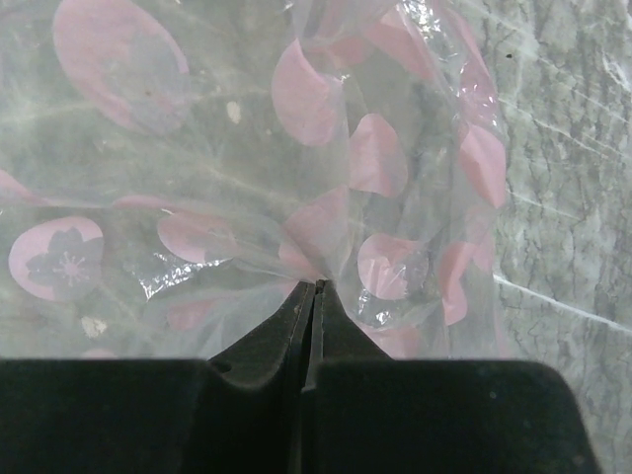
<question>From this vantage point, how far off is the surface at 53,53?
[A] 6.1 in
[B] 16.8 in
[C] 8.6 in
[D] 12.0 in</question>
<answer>A</answer>
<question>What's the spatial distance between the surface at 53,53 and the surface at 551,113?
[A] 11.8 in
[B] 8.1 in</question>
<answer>B</answer>
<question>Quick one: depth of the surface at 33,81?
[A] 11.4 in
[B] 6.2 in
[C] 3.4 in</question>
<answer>B</answer>
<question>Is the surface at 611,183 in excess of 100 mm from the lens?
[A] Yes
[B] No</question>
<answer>A</answer>
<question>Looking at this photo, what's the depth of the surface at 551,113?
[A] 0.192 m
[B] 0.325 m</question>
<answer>A</answer>
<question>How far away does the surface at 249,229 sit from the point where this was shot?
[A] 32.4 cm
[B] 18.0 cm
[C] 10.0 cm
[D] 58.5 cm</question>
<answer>B</answer>
